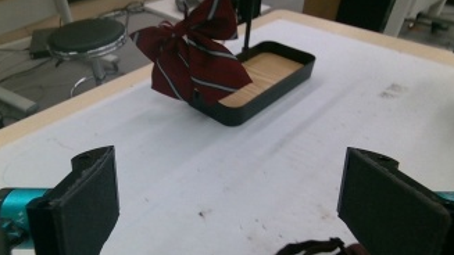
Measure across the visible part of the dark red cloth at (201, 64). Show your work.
Actual span: about 9.9 cm
Edge pixels: (181, 21), (218, 100)
Span in the image = sqrt((218 - 181)^2 + (100 - 21)^2) = 87 px
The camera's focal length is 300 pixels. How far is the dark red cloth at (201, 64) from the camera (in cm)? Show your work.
Depth = focal length * actual span / span in the image = 300 * 9.9 / 87 = 34.1 cm
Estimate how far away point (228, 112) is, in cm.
37.0
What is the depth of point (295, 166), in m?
0.329
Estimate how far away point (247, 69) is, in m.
0.470
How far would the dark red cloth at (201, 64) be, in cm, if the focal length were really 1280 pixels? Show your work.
Depth = focal length * actual span / span in the image = 1280 * 9.9 / 87 = 145.7 cm
